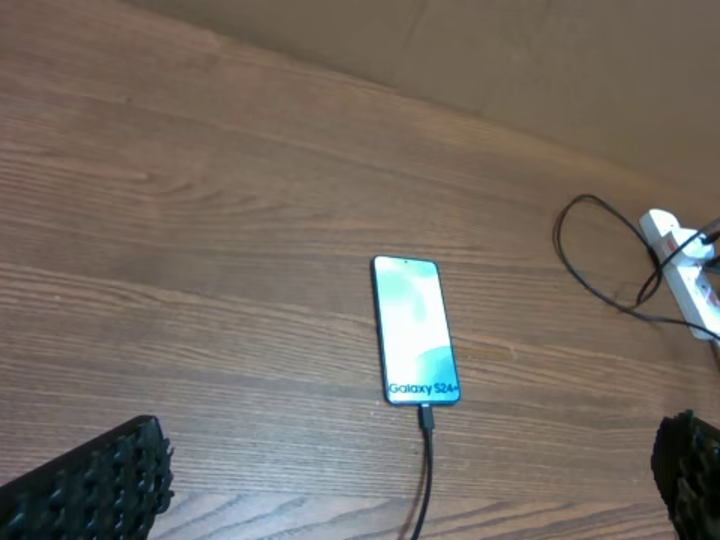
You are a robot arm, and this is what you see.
> Can you tell how far pixel (86,453) is from the camera?
[a] 136 millimeters
[b] 80 millimeters
[c] 47 millimeters
[d] 230 millimeters
b
> Need depth of pixel (278,156) from the camera.
[a] 555 millimeters
[b] 267 millimeters
[c] 1155 millimeters
a
> Need to know the nearer one: pixel (239,167) or pixel (405,147).
[a] pixel (405,147)
[b] pixel (239,167)
b
> Which object has the greater depth, pixel (227,111) or pixel (453,447)?
[a] pixel (453,447)
[b] pixel (227,111)
b
> Please report the distance between the lens and pixel (440,116).
[a] 411 millimeters
[b] 699 millimeters
b
